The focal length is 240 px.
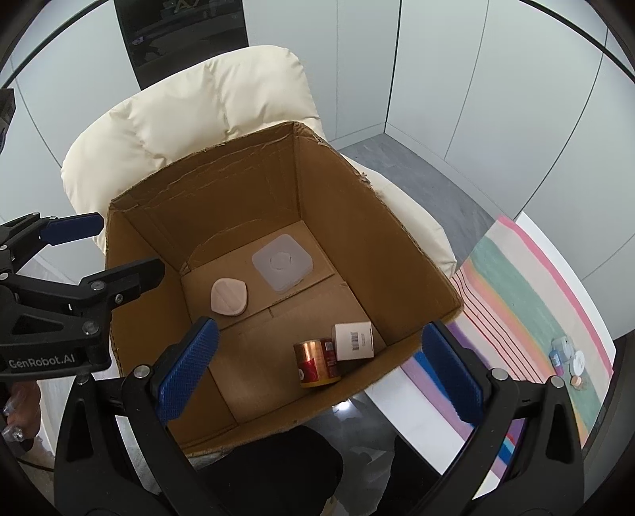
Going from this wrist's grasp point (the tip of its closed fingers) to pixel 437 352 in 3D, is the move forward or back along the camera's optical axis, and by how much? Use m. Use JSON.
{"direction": "back", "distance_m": 0.042}

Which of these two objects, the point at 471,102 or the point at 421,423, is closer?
the point at 421,423

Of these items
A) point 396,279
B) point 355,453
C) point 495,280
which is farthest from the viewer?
point 355,453

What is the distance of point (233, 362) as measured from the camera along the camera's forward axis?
0.33 metres

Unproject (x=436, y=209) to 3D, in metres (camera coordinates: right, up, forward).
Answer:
(0.534, 0.185, 1.004)

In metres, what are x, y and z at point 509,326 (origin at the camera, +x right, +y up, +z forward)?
(0.322, -0.129, 0.303)

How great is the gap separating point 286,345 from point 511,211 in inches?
43.63

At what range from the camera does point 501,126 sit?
685 mm

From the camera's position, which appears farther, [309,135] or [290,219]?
[290,219]

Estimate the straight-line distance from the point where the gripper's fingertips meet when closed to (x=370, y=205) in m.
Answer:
0.14

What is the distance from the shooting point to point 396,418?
25.5cm

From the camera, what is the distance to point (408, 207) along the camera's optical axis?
0.34 m

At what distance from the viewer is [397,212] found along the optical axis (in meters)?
0.35

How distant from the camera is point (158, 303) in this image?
0.869 feet

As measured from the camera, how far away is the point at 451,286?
167mm

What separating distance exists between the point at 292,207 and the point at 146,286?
0.34 metres

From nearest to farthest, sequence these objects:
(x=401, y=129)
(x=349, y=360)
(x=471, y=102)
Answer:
(x=349, y=360)
(x=471, y=102)
(x=401, y=129)

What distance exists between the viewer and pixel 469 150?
90.3 centimetres

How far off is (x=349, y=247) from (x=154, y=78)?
2.468 ft

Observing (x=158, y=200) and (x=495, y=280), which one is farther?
(x=495, y=280)

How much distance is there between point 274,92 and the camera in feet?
1.21

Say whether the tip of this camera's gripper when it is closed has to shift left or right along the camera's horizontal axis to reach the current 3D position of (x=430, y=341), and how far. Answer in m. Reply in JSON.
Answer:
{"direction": "right", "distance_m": 0.049}

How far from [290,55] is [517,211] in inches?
42.29

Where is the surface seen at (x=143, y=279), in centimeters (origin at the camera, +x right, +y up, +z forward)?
(-9.2, -1.5, 10.3)

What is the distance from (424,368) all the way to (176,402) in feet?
1.02

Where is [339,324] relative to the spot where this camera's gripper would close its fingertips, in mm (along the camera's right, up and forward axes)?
(28, -64, 188)

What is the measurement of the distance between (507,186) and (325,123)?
88.5 cm
